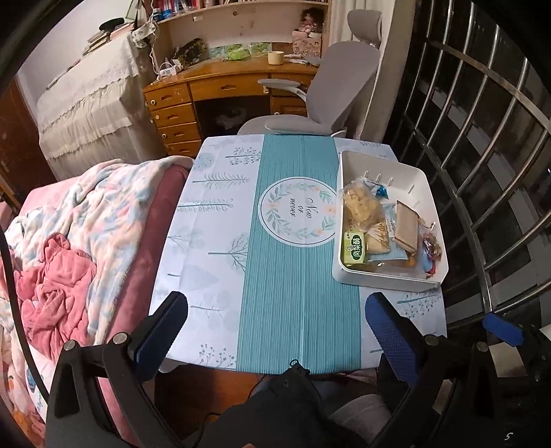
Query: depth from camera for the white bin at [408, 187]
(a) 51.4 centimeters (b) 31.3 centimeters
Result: a
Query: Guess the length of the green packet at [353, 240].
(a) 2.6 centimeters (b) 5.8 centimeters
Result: b
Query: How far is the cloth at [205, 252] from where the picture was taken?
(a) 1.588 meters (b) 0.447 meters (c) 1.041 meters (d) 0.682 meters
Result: b
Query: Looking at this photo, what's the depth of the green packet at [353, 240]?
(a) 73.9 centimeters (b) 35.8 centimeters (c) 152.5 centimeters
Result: b
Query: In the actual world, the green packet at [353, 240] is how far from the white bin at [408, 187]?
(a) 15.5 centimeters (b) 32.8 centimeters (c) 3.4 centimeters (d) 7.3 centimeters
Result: b
